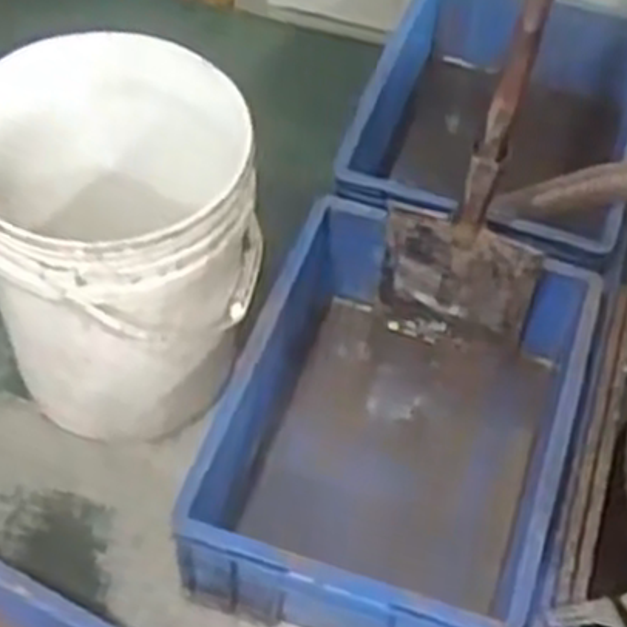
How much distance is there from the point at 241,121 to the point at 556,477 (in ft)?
1.701

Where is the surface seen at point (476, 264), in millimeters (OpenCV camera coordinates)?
(186, -56, 1310)

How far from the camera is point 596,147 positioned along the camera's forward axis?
179.8 centimetres

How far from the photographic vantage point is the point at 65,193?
1324mm

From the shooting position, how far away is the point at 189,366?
4.142 ft

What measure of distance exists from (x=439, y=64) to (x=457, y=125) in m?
0.118

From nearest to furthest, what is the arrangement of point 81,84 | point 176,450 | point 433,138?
point 81,84 < point 176,450 < point 433,138

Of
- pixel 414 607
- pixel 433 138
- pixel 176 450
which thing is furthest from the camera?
pixel 433 138

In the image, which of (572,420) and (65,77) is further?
(572,420)

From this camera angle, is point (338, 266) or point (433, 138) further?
point (433, 138)

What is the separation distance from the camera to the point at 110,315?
44.43 inches

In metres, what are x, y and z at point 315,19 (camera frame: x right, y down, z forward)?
(0.004, -0.447, 1.753)

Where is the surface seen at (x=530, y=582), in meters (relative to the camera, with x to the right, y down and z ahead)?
(0.223, 0.276, 1.170)

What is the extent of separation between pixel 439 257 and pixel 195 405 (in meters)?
0.335

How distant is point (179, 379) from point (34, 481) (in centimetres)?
21.8

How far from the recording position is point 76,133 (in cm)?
125.9

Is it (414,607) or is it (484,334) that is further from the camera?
(484,334)

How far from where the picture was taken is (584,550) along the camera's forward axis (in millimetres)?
1217

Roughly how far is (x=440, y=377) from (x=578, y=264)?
0.218 metres

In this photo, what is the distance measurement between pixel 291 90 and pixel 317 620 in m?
0.851

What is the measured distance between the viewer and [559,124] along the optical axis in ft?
5.815

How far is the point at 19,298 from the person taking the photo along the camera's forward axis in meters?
1.179

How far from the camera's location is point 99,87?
3.923ft
